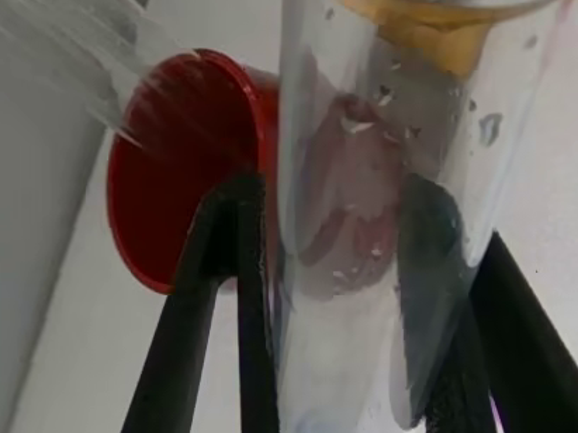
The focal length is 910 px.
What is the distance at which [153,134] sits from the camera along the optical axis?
0.33 metres

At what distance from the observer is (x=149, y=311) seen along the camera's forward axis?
0.45 m

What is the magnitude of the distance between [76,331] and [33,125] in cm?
11.3

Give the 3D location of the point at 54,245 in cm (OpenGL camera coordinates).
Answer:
(-13.1, -1.6, -50.3)

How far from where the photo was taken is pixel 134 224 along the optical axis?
0.32 meters

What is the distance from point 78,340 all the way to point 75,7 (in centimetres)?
17.6

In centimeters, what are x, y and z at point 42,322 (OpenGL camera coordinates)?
(-14.2, -6.1, -51.7)

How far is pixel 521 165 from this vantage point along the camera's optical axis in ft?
1.04

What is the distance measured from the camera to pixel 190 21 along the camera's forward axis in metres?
0.45

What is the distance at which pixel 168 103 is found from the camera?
32.0cm

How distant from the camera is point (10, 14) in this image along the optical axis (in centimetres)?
43.7

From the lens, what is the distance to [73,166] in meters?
0.49

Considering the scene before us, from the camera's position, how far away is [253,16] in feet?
1.36

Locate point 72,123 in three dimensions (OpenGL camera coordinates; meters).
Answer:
(-0.116, 0.050, -0.481)
